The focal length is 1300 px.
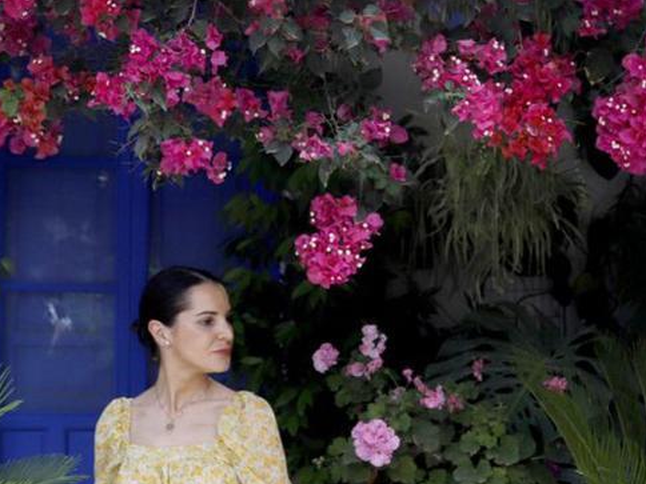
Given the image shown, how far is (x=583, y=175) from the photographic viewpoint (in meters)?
4.86

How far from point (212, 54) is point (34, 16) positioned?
492mm

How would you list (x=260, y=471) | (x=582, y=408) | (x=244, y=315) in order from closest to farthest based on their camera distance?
(x=260, y=471)
(x=582, y=408)
(x=244, y=315)

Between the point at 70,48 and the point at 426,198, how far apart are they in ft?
5.50

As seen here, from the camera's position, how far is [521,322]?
450 centimetres

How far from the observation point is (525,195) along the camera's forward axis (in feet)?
14.0

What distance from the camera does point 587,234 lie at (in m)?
4.86

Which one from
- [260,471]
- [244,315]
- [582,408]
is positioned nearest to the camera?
[260,471]

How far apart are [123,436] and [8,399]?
2.27 meters

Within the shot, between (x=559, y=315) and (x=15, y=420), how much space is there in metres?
2.17

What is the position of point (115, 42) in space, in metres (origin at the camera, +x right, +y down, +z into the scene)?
(-0.50, -0.49, 3.20)

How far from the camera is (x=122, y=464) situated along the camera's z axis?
304 centimetres

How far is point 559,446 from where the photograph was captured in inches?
169

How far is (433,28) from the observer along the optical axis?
319 cm

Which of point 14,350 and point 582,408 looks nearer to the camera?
point 582,408

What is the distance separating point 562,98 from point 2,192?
275cm

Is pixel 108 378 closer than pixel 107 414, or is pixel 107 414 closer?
pixel 107 414

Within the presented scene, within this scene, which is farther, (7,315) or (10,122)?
(7,315)

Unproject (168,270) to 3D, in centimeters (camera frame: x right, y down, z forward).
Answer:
(-36, 7, 312)

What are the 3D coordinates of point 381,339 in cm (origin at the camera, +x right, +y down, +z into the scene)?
(19, 32, 424)

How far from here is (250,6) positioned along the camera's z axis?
9.55 feet

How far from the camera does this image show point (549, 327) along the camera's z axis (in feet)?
15.0

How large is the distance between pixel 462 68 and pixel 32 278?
2.74 metres
